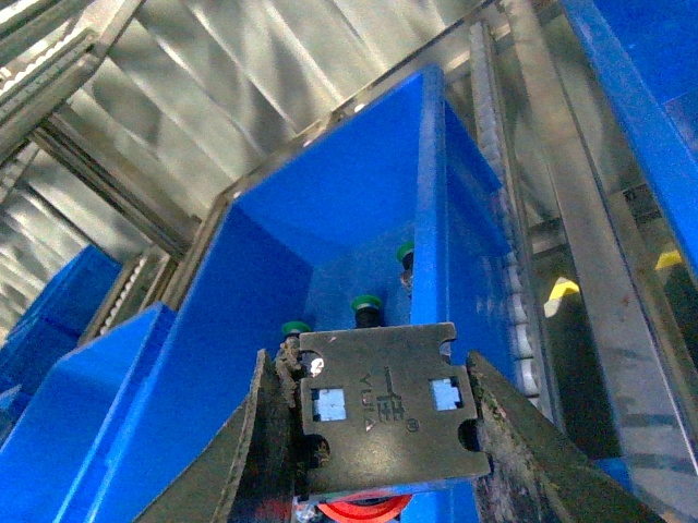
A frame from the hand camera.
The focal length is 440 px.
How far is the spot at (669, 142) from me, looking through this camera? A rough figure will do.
about 20 cm
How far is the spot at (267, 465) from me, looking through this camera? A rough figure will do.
about 7 cm
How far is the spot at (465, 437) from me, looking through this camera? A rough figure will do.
about 9 cm
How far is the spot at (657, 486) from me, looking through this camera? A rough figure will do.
about 24 cm
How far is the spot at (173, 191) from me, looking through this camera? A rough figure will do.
about 139 cm
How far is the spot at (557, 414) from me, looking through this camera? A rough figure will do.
about 34 cm
